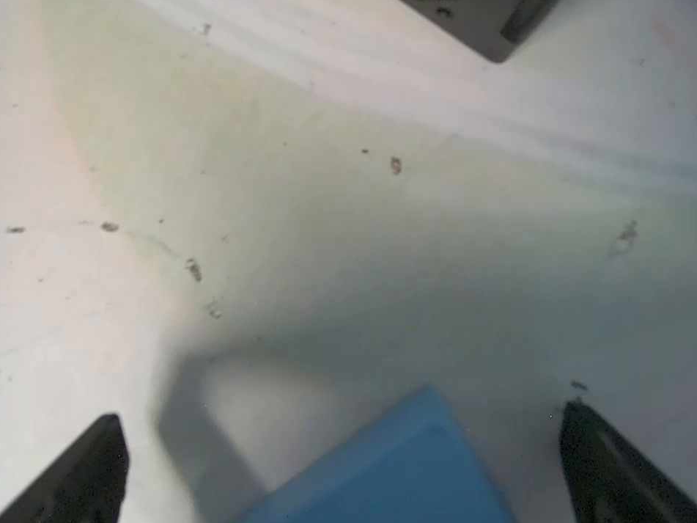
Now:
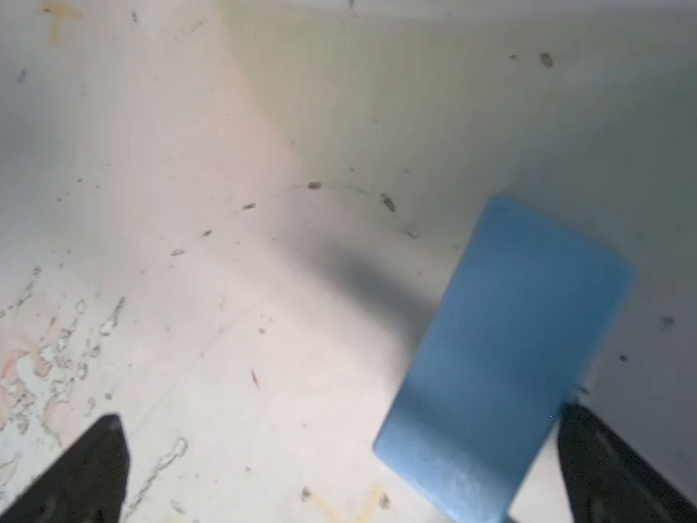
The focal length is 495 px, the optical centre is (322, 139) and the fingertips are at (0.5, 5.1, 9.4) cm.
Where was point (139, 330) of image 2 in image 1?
out of view
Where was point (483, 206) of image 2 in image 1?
[298, 301]
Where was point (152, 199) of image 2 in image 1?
out of view
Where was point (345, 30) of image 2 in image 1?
[192, 56]
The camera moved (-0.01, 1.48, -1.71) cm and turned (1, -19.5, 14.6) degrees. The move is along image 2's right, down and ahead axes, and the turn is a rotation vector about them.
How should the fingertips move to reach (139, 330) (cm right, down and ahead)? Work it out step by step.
Same point in image 1: out of view, so can't triangulate
Depth ~ 16.2 cm
Right of the camera ~ -6.0 cm
Down from the camera ~ 5.8 cm
Offset = (right, down, depth) - fingertips = (-6.0, 5.8, 16.2) - (0.5, 5.1, 9.4) = (-6.5, 0.7, 6.8) cm
Between the fingers? no
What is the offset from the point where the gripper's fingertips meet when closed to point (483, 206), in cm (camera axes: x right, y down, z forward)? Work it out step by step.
Same point in image 1: (298, 301)
Lens distortion: small
Corrected for the turn = (298, 301) rotated by (-1, 19.5, -14.6) degrees = (516, 299)
Disparity in y = 299 - 206 = 93 px
Pixels from centre = 299 - 139 = 160 px
Depth = (focal length * move down - pixels from centre * move ahead) / disparity = (495 * 1.48 - 160 * (-1.71)) / 93 = (732.6 - (-273.6)) / 93 = 1006.2 / 93 = 10.8 cm
Right of the camera = (x - centre x) * depth / focal length = (483 - 322) * 10.8 / 495 = 3.5 cm
Down from the camera = (y - centre y) * depth / focal length = (206 - 139) * 10.8 / 495 = 1.5 cm
Offset = (right, down, depth) - fingertips = (3.5, 1.5, 10.8) - (0.5, 5.1, 9.4) = (3.0, -3.6, 1.4) cm
Between the fingers? no
